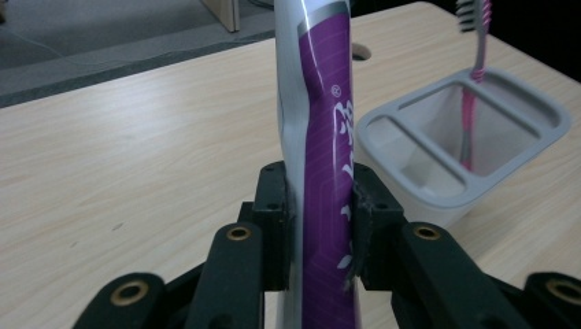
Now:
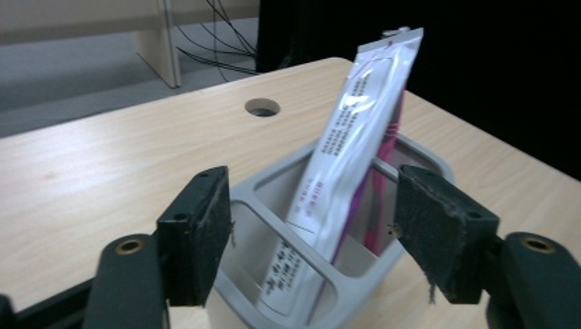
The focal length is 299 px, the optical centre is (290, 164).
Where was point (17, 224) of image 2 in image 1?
[180, 137]
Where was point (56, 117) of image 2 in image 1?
[130, 58]
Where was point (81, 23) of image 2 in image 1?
out of view
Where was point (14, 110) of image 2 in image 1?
[95, 51]
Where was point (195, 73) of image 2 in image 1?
[253, 17]
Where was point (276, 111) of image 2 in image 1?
[366, 56]
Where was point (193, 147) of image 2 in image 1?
hidden
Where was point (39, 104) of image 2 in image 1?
[114, 46]
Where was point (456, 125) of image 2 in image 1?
[549, 77]
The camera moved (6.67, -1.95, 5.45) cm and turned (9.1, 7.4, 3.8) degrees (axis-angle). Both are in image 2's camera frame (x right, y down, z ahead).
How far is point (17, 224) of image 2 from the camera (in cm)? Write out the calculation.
In image 1: (180, 137)
Lens distortion: small
Corrected for the turn = (180, 137) rotated by (-9.1, -7.4, -3.8) degrees = (134, 194)
Disparity in x = 134 - 17 = 117 px
Pixels from centre = 134 - 290 = -156 px
Depth = (focal length × move right - pixels from centre × move ahead) / disparity = (299 × 6.67 - (-156) × 5.45) / 117 = (1994.33 - (-850.2)) / 117 = 2844.53 / 117 = 24.3 cm
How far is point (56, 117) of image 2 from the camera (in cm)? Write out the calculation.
In image 1: (130, 58)
Lens distortion: small
Corrected for the turn = (130, 58) rotated by (-9.1, -7.4, -3.8) degrees = (79, 115)
Disparity in x = 79 - 56 = 23 px
Pixels from centre = 79 - 290 = -211 px
Depth = (focal length × move right - pixels from centre × move ahead) / disparity = (299 × 6.67 - (-211) × 5.45) / 23 = (1994.33 - (-1149.95)) / 23 = 3144.28 / 23 = 136.7 cm
